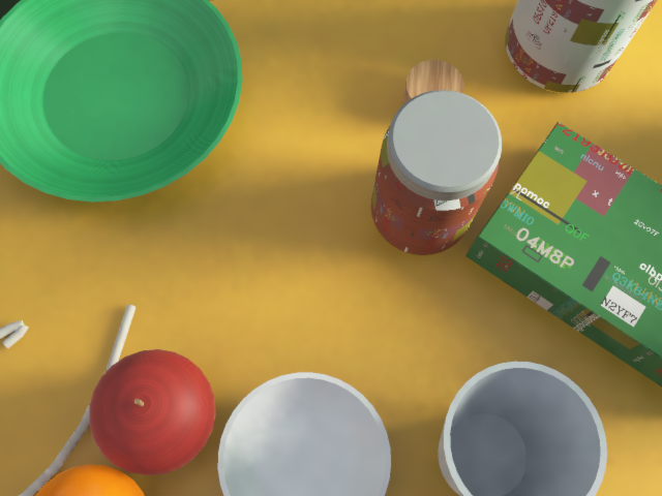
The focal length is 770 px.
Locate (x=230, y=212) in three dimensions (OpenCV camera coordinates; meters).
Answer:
(-0.063, -0.022, 0.475)

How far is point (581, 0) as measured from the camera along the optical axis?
419mm

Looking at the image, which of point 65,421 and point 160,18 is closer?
point 65,421

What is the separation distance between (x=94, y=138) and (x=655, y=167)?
35.8 cm

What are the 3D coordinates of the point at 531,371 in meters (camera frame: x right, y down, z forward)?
(0.094, 0.058, 0.362)

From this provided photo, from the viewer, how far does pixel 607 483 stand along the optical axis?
428mm

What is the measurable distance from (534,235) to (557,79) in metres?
0.12

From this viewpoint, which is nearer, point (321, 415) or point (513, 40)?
point (321, 415)

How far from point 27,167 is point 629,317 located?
35.9 centimetres

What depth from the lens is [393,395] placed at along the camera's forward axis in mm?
441

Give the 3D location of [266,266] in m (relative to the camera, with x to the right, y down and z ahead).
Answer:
(-0.039, 0.011, 0.465)

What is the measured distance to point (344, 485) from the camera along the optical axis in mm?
420

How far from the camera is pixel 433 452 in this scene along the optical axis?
1.416 feet

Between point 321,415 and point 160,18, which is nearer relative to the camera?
point 321,415

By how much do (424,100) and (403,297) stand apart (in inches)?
4.95

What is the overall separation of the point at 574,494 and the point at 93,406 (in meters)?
0.24

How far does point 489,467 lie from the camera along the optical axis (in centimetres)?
42.5

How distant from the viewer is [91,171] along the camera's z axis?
0.47 m

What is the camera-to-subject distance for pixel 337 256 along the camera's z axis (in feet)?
1.53

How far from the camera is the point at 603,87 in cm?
51.0
